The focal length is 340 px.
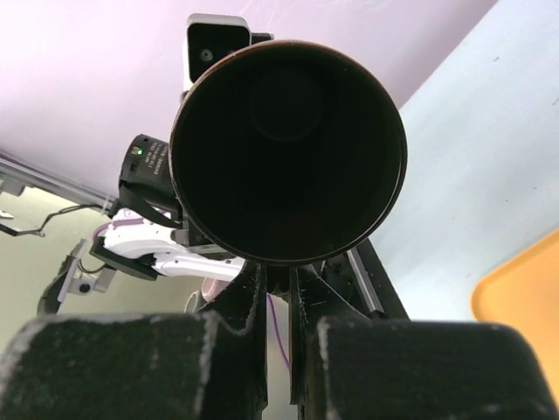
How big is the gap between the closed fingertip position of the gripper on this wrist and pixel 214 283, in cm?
70.8

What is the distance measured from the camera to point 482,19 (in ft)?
1.91

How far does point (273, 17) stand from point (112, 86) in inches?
12.43

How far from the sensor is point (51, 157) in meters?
0.69

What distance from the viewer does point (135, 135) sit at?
26.68 inches

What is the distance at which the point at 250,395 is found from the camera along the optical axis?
2.28 inches

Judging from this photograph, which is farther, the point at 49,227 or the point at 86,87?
the point at 49,227

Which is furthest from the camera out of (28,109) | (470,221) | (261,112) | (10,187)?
(10,187)

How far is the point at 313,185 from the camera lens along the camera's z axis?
0.14 meters

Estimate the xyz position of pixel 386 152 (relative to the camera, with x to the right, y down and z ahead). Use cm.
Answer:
(3.4, -2.0, 11.1)

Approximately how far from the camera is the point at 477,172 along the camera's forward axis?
1.520 feet

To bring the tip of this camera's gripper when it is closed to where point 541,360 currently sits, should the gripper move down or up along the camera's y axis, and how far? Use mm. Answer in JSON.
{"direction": "down", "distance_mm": 122}

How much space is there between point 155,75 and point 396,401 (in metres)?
0.69

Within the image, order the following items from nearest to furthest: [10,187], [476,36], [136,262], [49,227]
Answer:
1. [136,262]
2. [476,36]
3. [10,187]
4. [49,227]

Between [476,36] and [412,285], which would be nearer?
[412,285]

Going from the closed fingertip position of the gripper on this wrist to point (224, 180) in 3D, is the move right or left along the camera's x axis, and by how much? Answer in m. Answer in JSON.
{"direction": "left", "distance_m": 0.021}

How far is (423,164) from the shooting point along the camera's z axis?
55.2 centimetres

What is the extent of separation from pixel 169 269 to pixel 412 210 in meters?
0.39

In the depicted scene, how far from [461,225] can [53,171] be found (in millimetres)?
773

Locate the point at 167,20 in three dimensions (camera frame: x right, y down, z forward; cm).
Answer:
(-19.3, -31.8, 56.1)

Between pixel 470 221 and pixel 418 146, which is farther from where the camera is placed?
pixel 418 146

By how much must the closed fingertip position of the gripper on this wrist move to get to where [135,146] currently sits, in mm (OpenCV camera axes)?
(-126, -74, 143)

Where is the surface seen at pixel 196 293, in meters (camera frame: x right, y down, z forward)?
(-0.227, 0.210, 0.888)

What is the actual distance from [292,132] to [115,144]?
638 millimetres

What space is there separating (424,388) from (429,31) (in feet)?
2.42

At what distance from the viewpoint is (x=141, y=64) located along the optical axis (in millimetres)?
600

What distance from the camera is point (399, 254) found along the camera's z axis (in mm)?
517
